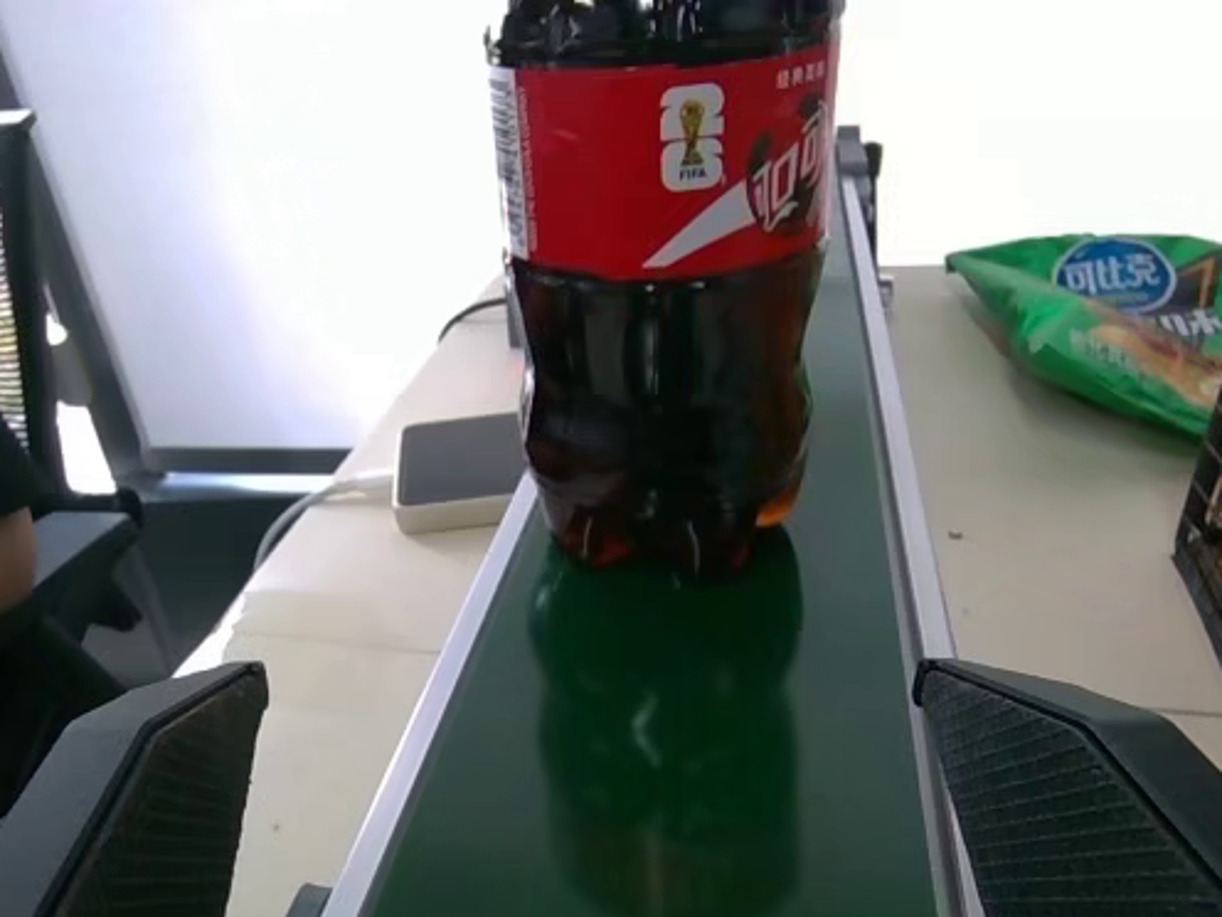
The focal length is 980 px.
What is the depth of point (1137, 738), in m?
0.073
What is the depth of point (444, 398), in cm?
50.8
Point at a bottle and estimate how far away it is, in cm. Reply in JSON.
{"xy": [661, 124], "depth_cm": 15.9}
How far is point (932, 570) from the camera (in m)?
0.195
